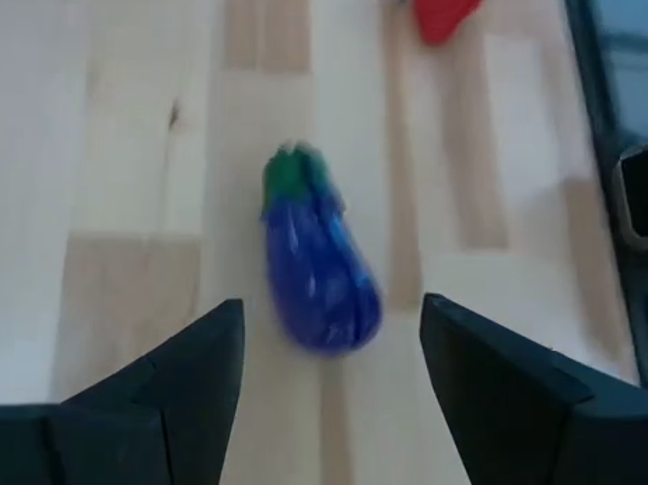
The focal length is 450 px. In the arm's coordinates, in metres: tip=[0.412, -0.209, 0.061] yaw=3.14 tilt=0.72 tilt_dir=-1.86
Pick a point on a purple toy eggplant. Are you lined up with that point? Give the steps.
Purple toy eggplant: pixel (317, 270)
Spot straight below the gripper: (295, 334)
Error right in the image ≈ 0.005 m
Error up in the image ≈ 0.019 m
Image right, in the arm's axes = (cos(yaw), sin(yaw)) = (cos(3.14), sin(3.14)) = (-1.000, 0.002)
Image up, in the arm's axes = (-sin(yaw), cos(yaw)) = (-0.002, -1.000)
Move = error right × image right + error up × image up = 0.005 × (-1.000, 0.002) + 0.019 × (-0.002, -1.000) = (-0.005, -0.019) m
New position = tip + move = (0.412, -0.209) + (-0.005, -0.019) = (0.407, -0.228) m
Length of the move = √((-0.005)² + (-0.019)²) = 0.01965 m
Lined up (within 0.02 m)? 0.01965 < 0.02, so yes
